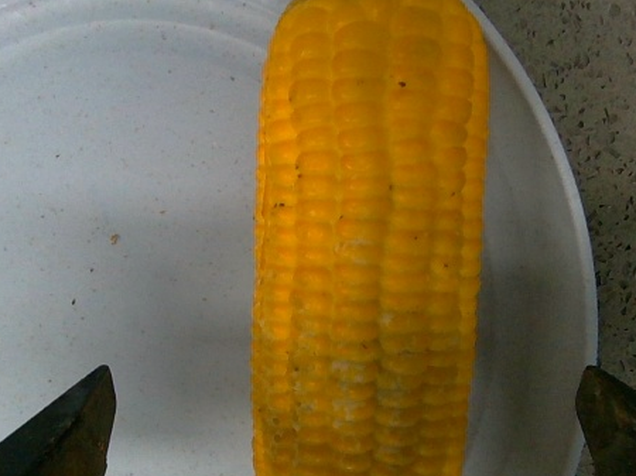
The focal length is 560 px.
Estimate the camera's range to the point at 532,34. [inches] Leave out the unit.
6.2
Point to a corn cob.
371,276
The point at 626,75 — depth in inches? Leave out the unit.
6.2
